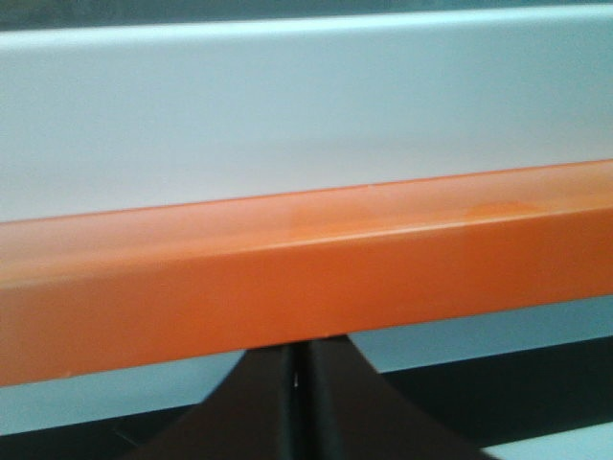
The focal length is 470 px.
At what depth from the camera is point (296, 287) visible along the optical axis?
8.9cm

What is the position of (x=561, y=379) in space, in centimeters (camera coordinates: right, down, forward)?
(10.4, 6.7, 18.5)

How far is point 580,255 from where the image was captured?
0.097 metres

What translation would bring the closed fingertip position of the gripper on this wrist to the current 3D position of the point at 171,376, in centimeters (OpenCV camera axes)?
(-4.1, 2.4, 3.4)

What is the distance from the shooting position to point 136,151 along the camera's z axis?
4.29 inches

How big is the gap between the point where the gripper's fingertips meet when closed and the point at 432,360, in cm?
7.6

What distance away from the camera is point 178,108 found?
0.105 m

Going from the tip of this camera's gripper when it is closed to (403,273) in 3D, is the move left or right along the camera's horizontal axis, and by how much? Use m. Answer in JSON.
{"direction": "right", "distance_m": 0.021}

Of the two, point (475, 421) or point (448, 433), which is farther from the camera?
point (475, 421)

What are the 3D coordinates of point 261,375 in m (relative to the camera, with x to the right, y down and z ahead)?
(-0.006, 0.028, 0.080)

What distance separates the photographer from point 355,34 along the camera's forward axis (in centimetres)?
10.4

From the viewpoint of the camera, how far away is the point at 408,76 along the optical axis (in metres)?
0.110

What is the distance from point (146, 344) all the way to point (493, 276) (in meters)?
0.069

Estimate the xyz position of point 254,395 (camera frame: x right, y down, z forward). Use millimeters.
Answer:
(-7, 29, 74)

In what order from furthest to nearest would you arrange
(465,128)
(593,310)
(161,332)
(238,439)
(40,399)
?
(593,310), (40,399), (465,128), (161,332), (238,439)

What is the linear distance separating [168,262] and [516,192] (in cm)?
7.8

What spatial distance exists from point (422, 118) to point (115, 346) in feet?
0.279

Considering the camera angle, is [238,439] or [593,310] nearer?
[238,439]

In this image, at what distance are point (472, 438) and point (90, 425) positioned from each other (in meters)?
0.141

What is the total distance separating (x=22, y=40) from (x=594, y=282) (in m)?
0.127

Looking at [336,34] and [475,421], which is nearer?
[336,34]

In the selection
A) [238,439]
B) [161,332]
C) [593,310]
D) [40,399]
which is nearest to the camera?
[238,439]

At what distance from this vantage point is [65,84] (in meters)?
0.099

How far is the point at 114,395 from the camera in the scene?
6.07 inches

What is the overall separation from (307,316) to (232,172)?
0.139ft

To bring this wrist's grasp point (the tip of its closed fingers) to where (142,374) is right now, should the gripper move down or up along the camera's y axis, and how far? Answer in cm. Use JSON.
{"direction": "down", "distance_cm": 2.3}

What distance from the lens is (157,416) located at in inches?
6.54
